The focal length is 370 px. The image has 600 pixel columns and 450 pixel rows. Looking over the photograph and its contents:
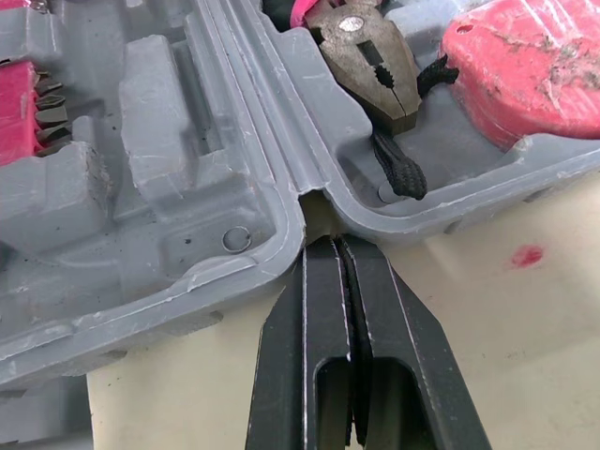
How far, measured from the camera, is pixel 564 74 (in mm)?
104

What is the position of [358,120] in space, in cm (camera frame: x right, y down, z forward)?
(1.7, -3.0, 10.4)

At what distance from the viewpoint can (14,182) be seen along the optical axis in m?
0.102

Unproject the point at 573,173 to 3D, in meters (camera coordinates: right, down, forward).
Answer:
(0.066, -0.013, 0.088)

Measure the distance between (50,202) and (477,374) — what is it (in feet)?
0.392

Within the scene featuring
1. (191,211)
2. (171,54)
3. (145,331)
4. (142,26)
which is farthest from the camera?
(142,26)

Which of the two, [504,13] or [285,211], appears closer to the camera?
[285,211]

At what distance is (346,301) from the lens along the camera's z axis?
0.069 metres

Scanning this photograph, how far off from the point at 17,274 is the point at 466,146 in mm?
133

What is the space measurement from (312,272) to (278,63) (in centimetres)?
6.8

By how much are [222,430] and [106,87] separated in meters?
0.119

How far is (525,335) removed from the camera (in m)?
0.091

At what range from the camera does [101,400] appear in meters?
0.089

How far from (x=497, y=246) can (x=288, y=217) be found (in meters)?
0.060

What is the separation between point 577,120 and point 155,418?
0.132m

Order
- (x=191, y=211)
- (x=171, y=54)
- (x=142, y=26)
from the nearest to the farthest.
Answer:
(x=191, y=211), (x=171, y=54), (x=142, y=26)

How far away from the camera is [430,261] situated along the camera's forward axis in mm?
100

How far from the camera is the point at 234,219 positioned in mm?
103

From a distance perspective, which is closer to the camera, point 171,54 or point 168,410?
point 168,410

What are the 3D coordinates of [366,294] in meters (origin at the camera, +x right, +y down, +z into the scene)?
(0.012, 0.013, 0.069)

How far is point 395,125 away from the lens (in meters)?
0.108

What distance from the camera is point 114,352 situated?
0.281ft

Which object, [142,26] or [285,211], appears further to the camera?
[142,26]
